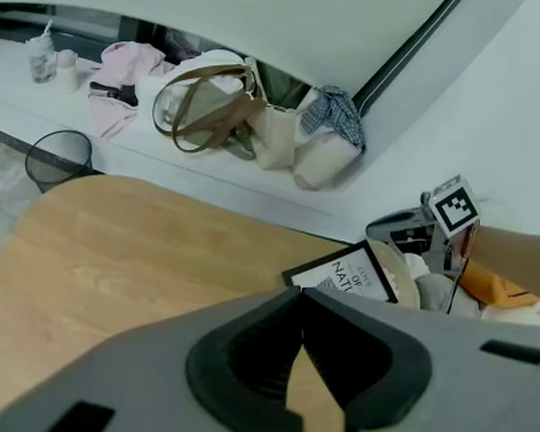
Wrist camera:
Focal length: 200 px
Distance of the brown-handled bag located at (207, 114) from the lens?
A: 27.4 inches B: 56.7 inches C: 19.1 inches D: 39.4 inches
C

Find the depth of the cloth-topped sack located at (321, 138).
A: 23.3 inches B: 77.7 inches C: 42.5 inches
A

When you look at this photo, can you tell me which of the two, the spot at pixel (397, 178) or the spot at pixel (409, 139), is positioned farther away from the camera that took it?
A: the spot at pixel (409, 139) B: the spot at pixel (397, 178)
B

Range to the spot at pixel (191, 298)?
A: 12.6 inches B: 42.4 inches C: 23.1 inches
A

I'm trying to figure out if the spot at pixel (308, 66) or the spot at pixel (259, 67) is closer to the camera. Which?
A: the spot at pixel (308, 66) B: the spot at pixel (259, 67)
A

